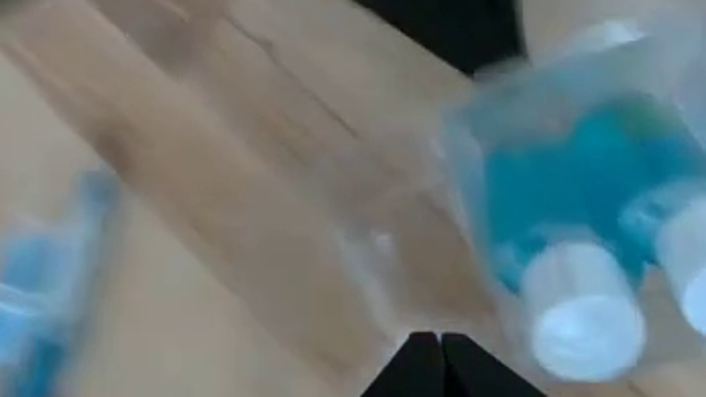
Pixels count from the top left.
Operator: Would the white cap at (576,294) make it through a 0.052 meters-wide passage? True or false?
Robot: true
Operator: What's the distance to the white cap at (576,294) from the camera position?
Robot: ~13.5 centimeters
